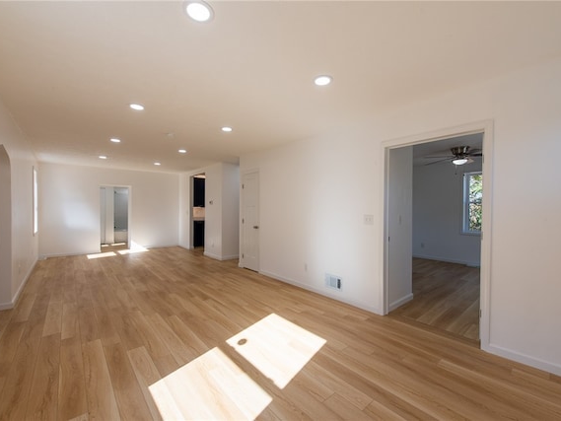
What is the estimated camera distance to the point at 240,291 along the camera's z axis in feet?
12.9

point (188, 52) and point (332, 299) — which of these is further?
point (332, 299)

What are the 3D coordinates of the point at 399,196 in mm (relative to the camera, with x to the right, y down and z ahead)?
(1602, -183, 3451)

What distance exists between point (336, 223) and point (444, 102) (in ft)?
6.08

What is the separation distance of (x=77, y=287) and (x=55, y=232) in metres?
3.56

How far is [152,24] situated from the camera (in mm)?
1520

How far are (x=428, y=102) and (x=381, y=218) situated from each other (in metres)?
1.35

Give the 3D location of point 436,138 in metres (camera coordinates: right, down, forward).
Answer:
(1.63, -0.76, 2.71)

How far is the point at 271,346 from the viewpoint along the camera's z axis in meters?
2.38

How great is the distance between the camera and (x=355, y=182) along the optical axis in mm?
3409

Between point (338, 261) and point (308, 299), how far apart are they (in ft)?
2.29

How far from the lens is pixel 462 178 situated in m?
6.17

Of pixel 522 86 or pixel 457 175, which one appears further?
pixel 457 175

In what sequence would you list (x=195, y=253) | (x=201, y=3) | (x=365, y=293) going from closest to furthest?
(x=201, y=3)
(x=365, y=293)
(x=195, y=253)

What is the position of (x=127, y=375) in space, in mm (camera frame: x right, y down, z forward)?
(-1194, 1286, 1914)

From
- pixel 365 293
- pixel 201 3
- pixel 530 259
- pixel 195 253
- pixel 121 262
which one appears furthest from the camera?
pixel 195 253

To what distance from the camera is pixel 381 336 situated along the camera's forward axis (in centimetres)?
261

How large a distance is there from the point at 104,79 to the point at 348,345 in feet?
10.8

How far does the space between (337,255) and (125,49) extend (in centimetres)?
324

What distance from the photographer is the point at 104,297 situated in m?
3.57

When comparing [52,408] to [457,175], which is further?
[457,175]

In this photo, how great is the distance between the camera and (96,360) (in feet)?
6.85

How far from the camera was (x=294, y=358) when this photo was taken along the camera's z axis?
220 centimetres
